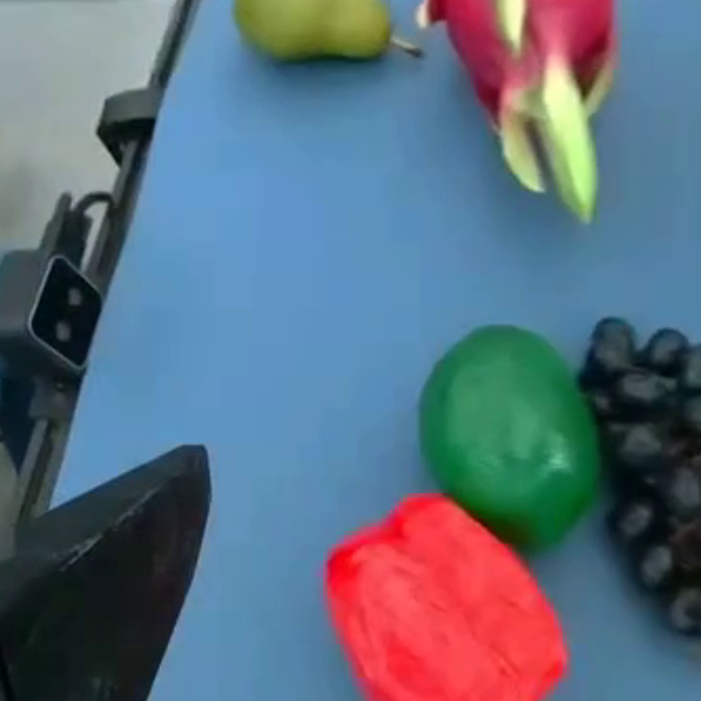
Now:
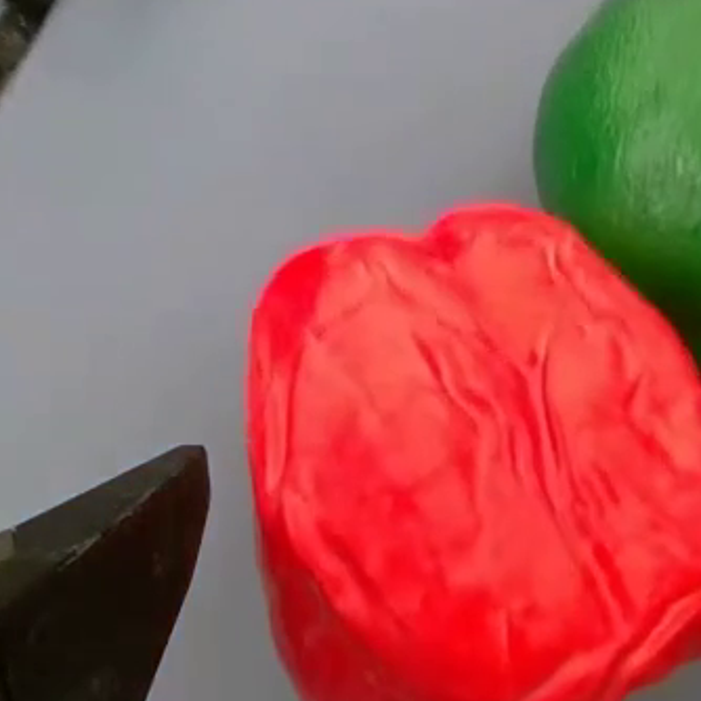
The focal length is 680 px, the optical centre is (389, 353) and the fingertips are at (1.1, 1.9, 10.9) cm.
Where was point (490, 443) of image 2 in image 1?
[451, 626]
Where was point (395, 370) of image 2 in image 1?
[405, 607]
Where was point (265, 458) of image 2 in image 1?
[362, 663]
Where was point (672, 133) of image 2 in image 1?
[487, 448]
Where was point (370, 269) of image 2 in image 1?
[380, 560]
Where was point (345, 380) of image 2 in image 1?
[385, 617]
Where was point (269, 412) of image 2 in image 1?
[355, 640]
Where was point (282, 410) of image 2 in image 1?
[362, 637]
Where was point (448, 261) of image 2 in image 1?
[406, 541]
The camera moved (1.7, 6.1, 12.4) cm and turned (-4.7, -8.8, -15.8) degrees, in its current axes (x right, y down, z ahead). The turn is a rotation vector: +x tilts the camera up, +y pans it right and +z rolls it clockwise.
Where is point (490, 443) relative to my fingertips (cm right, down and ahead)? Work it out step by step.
Same point in image 1: (451, 626)
Lens distortion: small
Without the rotation = (451, 626) rotated by (4.7, 8.8, 15.8) degrees = (485, 588)
Shift in y = 588 - 443 = 145 px
Pixels from centre = 588 - 353 = 235 px
Depth = (focal length × move down - pixels from centre × move ahead) / shift = (680 × 6.1 - 235 × 12.4) / 145 = (4148 - 2914) / 145 = 1234 / 145 = 8.5 cm
Right of the camera = (x - centre x) × depth / focal length = (490 - 389) × 8.5 / 680 = 1.3 cm
Down from the camera = (y - centre y) × depth / focal length = (443 - 353) × 8.5 / 680 = 1.1 cm
From the fingertips = (right, down, depth) - fingertips = (1.3, 1.1, 8.5) - (1.1, 1.9, 10.9) = (0.2, -0.8, -2.4) cm
Would closing now pinch that exact spot? maybe
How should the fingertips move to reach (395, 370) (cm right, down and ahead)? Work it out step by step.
Same point in image 1: (405, 607)
Lens distortion: small
Without the rotation = (405, 607) rotated by (4.7, 8.8, 15.8) degrees = (446, 556)
Shift in y = 556 - 370 = 186 px
Pixels from centre = 556 - 353 = 203 px
Depth = (focal length × move down - pixels from centre × move ahead) / shift = (680 × 6.1 - 203 × 12.4) / 186 = (4148 - 2517.2) / 186 = 1630.8 / 186 = 8.8 cm
Right of the camera = (x - centre x) × depth / focal length = (395 - 389) × 8.8 / 680 = 0.1 cm
Down from the camera = (y - centre y) × depth / focal length = (370 - 353) × 8.8 / 680 = 0.2 cm
From the fingertips = (right, down, depth) - fingertips = (0.1, 0.2, 8.8) - (1.1, 1.9, 10.9) = (-1.0, -1.7, -2.1) cm
Would closing now pinch that exact spot? no
